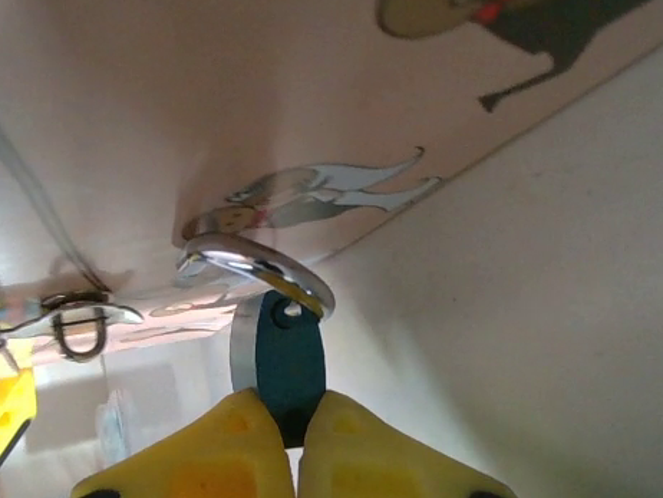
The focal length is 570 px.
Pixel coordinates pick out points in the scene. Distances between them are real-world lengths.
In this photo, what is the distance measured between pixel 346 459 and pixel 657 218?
0.05 metres

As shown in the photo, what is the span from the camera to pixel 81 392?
66.3cm

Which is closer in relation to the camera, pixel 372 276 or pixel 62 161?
pixel 62 161

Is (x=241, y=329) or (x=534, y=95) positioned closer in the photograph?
(x=534, y=95)

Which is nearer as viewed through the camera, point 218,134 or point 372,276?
point 218,134

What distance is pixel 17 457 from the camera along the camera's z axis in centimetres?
61.8

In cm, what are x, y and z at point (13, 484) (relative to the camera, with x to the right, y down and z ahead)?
(-35.6, 26.4, 61.1)

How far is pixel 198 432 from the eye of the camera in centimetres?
7.9

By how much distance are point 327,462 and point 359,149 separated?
40 millimetres

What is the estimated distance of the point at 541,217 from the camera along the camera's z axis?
7.7cm

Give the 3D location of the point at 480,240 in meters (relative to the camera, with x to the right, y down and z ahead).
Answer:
(0.022, -0.001, 0.088)

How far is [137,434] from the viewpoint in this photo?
487 mm

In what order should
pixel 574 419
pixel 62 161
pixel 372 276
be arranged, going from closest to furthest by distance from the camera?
pixel 62 161 < pixel 574 419 < pixel 372 276

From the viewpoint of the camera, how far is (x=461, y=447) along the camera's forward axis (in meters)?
0.10

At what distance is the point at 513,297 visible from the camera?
83 mm

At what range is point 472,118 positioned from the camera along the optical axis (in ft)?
0.22

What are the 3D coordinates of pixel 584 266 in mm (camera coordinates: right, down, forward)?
(31, 2, 72)

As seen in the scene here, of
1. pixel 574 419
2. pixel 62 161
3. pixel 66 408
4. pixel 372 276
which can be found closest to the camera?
pixel 62 161

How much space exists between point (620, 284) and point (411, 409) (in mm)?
53

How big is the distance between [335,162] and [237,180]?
1.2 centimetres

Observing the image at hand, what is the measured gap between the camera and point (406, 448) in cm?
7.8

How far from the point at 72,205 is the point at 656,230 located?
0.07m
